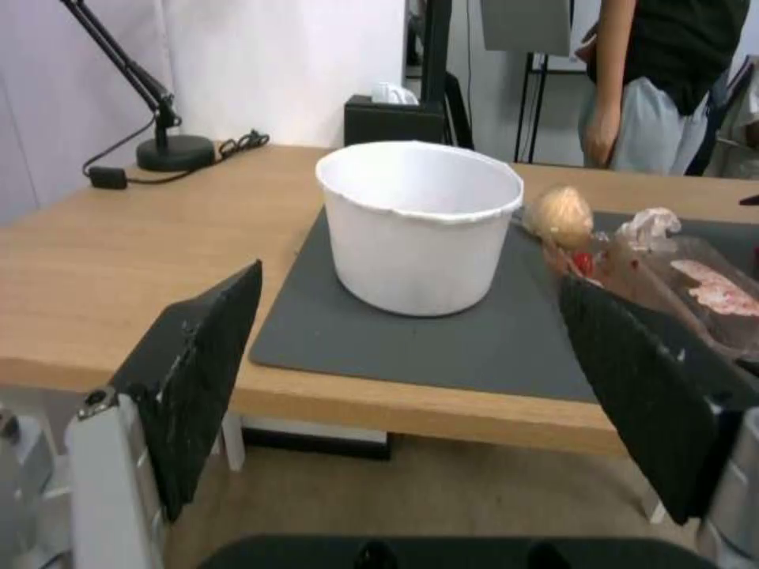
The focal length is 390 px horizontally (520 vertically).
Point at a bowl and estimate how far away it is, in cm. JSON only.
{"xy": [419, 225], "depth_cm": 33.9}
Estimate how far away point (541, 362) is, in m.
0.350
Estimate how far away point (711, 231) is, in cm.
60.2
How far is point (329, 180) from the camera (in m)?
0.454
